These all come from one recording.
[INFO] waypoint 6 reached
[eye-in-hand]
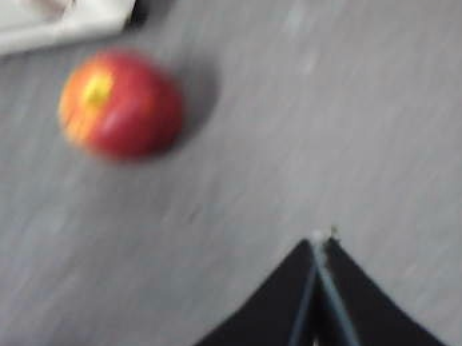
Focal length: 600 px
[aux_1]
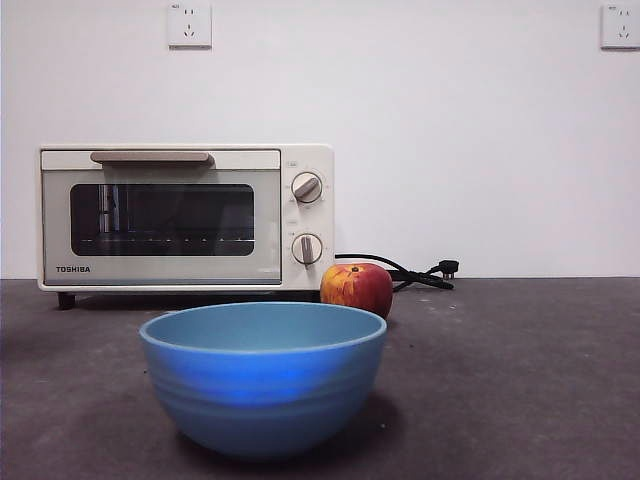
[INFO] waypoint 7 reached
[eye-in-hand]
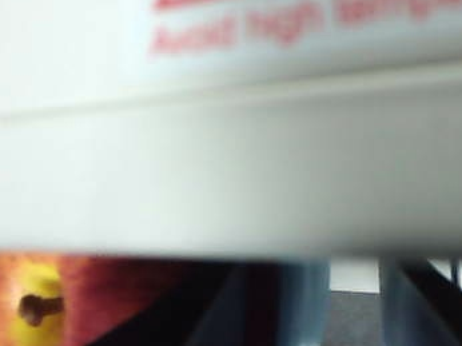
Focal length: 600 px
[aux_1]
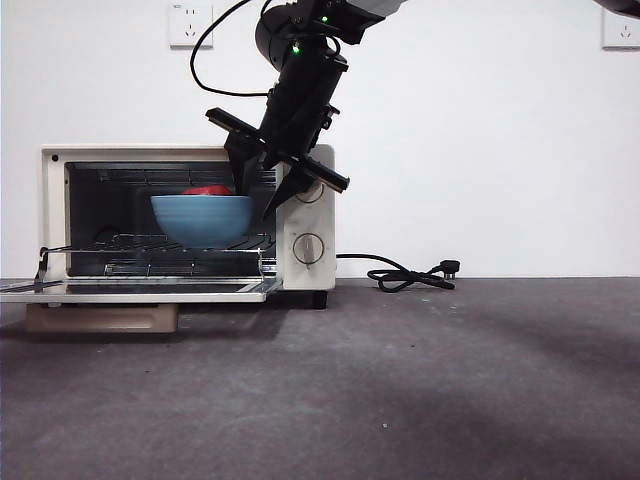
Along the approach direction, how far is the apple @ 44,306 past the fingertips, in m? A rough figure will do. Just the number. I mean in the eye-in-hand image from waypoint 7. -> 0.01
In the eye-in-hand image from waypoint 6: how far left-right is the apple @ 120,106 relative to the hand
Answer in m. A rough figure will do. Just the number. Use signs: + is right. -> -0.12
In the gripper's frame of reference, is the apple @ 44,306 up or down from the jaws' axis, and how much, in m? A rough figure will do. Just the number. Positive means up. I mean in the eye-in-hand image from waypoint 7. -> -0.02
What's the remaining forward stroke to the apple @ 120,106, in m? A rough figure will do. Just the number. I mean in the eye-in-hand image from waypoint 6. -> 0.24
